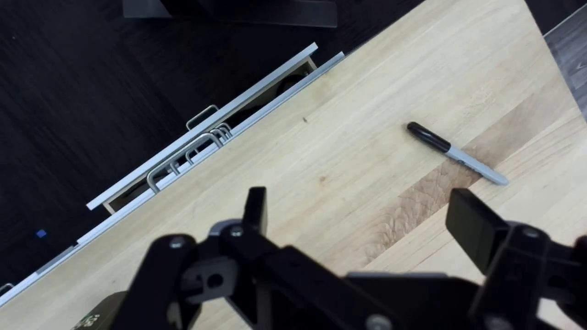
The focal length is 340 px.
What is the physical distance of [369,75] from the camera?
34.2 cm

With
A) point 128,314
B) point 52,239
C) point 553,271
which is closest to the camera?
point 128,314

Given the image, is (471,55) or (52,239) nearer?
(471,55)

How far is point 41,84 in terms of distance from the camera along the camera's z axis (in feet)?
3.54

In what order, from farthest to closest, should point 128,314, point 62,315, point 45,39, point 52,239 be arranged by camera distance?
point 52,239
point 45,39
point 62,315
point 128,314

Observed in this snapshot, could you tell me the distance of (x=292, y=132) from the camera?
337 millimetres

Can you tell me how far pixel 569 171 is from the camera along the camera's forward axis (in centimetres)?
38.9

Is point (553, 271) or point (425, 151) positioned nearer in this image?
point (553, 271)

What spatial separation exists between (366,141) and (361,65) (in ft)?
0.25

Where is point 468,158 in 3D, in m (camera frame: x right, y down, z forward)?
(0.183, -0.009, 0.356)

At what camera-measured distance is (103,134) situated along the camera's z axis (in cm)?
113.0

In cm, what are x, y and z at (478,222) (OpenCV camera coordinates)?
(7.3, 2.2, 13.4)

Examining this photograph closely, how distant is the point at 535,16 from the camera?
4.226 ft

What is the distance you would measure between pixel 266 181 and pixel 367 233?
12.3cm

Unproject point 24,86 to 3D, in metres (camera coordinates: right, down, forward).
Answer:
(-0.864, -0.254, 1.072)

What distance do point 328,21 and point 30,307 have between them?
1.11 metres

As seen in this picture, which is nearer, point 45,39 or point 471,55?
point 471,55

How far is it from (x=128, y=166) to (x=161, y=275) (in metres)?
1.20

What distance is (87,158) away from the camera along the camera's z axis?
113.4 centimetres

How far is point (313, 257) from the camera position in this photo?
0.36 metres

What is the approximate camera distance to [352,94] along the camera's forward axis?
0.34 m

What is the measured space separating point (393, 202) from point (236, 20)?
37.75 inches

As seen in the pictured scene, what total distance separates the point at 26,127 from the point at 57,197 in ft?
0.80
